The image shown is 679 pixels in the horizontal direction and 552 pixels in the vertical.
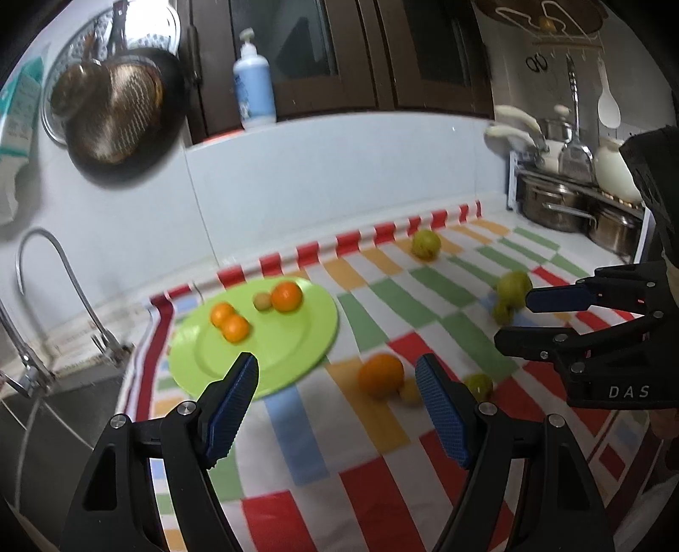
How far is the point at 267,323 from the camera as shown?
32.6cm

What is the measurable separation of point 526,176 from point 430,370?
2.153 feet

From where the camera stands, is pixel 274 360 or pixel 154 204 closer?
pixel 274 360

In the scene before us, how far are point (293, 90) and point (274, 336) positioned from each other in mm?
429

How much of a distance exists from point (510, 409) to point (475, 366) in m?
0.059

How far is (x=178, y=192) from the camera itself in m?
0.335

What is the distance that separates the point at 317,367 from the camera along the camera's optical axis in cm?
25.9

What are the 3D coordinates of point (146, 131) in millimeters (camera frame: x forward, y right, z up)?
(238, -262, 217)

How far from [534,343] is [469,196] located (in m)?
0.548

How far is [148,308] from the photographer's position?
1.227ft

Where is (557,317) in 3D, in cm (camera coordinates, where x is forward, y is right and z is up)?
(24.5, 28.4, -3.7)

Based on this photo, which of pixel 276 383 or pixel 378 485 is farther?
pixel 276 383

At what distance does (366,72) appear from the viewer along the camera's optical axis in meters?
0.393

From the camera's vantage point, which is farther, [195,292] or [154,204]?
[195,292]

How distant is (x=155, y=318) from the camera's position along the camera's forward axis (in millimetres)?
384

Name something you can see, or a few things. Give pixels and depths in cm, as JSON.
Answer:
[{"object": "small yellow fruit", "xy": [409, 390], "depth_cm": 19.7}]

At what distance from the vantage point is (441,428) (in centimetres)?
7.8

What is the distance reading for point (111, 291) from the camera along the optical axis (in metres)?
0.350
